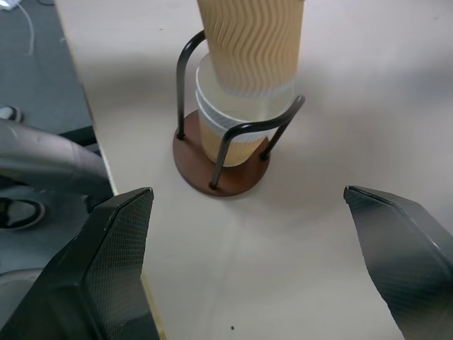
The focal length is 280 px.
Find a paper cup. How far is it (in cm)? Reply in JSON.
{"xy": [252, 35], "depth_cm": 13.2}
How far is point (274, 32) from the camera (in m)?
0.132
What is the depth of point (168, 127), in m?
0.310
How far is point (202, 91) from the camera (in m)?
0.191
